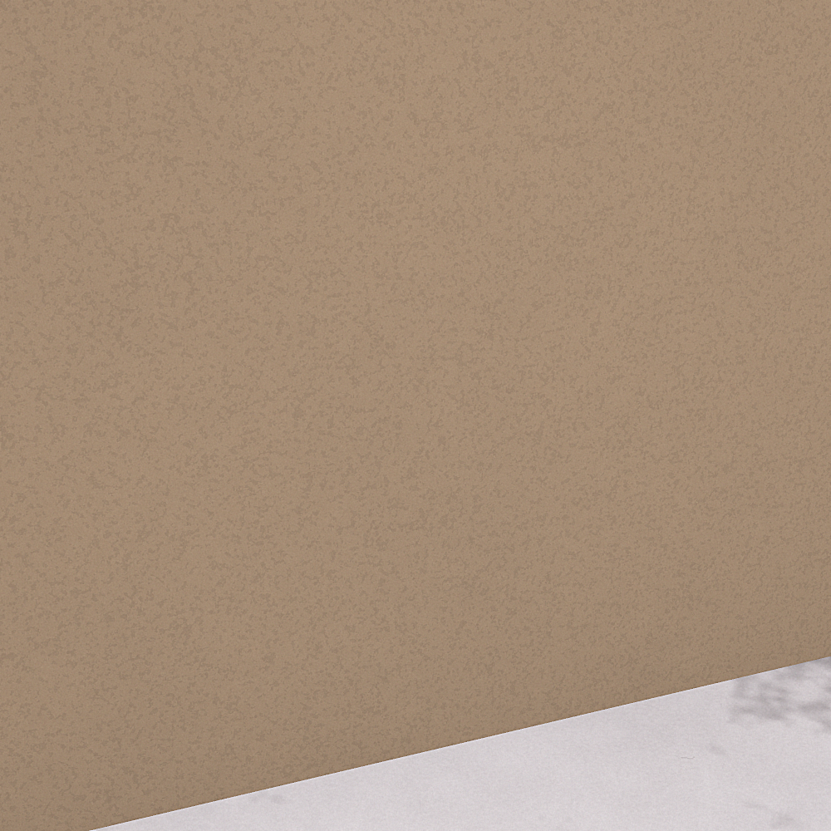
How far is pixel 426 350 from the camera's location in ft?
0.671

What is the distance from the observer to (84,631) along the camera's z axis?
20.0 centimetres

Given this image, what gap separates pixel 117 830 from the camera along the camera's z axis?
8.39 inches

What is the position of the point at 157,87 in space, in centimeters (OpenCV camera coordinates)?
(-3.4, -4.3, 17.6)

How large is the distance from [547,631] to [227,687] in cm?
5.6

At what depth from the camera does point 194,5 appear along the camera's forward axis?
174 mm

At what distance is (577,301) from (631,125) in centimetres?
2.8

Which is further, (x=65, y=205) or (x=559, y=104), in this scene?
(x=559, y=104)

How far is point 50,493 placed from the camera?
19.1 centimetres

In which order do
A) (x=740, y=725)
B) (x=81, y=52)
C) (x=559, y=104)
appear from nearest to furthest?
(x=81, y=52), (x=559, y=104), (x=740, y=725)

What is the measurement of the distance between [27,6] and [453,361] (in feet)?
0.260

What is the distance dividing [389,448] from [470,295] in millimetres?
27

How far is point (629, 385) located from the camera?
221 mm

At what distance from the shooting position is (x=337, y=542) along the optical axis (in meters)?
0.211

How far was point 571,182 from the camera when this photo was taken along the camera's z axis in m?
0.204

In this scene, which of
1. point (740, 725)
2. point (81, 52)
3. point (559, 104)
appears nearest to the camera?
point (81, 52)

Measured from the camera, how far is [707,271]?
21.9cm

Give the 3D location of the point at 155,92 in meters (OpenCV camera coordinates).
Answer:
(-0.034, -0.042, 0.176)

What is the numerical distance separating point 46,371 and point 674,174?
99 mm

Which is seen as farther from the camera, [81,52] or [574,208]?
[574,208]

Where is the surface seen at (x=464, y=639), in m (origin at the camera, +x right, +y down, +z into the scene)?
(0.008, 0.038, 0.227)

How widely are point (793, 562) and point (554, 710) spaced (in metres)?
0.052
